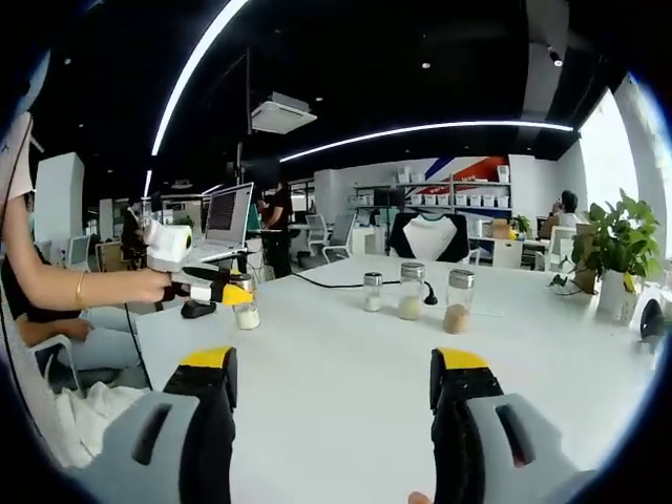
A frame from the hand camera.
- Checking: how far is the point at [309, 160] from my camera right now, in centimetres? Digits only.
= 560.8
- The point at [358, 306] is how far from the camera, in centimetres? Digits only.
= 54.9
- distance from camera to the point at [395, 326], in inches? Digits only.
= 16.9
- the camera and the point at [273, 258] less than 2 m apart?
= no
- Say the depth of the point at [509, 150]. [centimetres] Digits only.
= 330.2
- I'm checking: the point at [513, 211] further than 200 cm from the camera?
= yes
